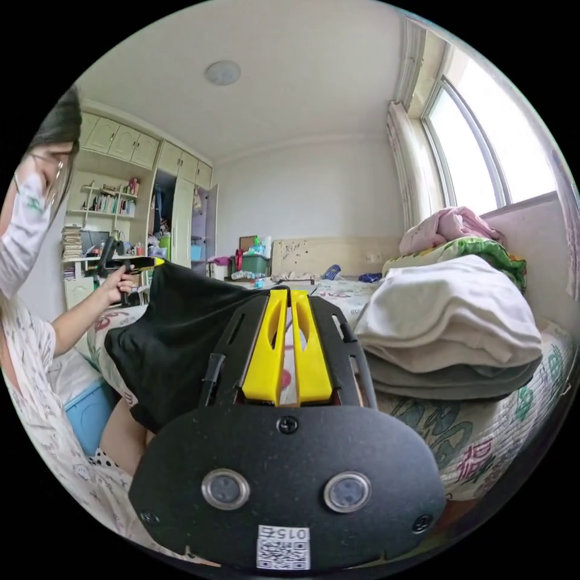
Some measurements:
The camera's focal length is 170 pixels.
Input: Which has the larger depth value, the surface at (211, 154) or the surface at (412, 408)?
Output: The surface at (211, 154)
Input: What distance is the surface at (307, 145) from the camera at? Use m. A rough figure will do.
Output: Approx. 2.6 m
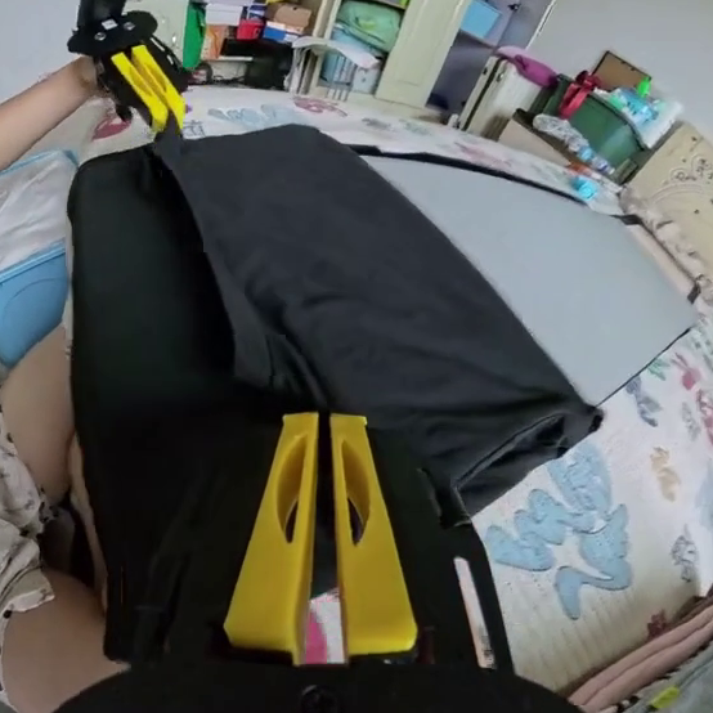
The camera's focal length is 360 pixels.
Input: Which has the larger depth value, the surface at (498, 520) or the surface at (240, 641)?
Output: The surface at (498, 520)
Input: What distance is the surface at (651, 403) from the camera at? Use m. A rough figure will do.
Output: Approx. 0.5 m
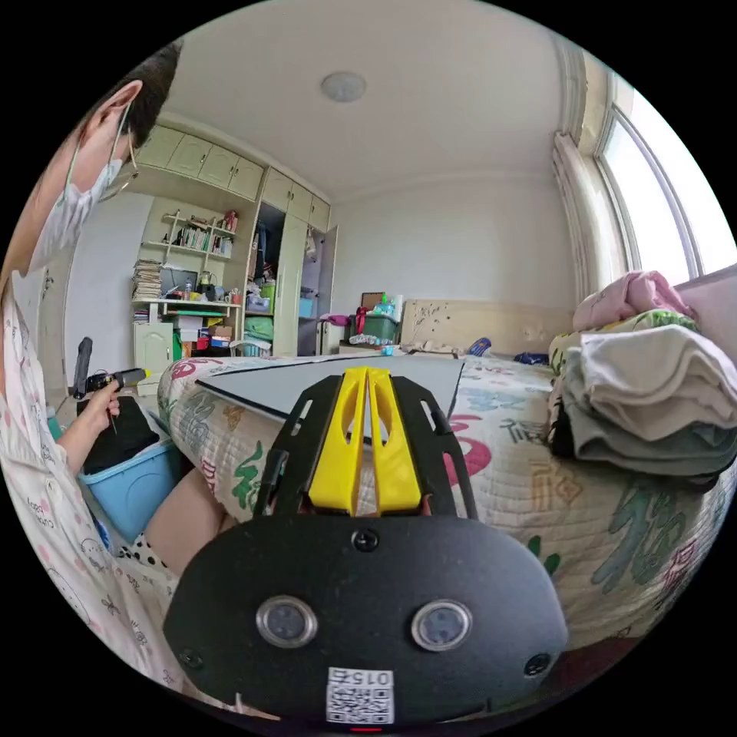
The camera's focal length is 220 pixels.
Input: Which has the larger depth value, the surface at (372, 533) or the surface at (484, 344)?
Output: The surface at (484, 344)
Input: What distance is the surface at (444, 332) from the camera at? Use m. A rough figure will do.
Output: Approx. 2.6 m
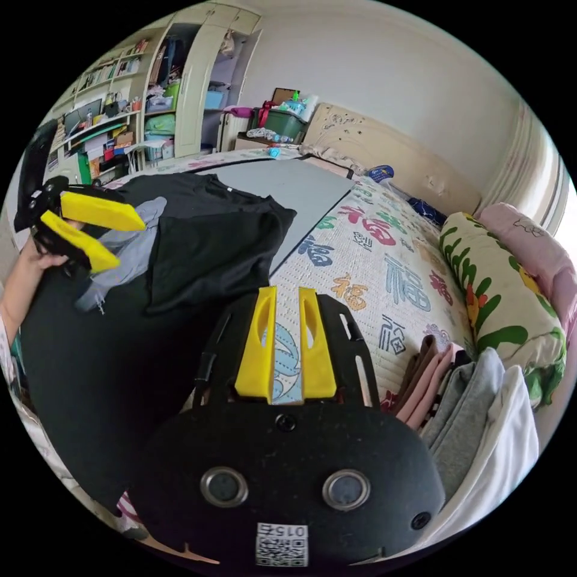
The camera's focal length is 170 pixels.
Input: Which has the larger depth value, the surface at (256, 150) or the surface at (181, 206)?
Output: The surface at (256, 150)
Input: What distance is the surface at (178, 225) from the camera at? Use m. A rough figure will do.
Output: Approx. 0.3 m
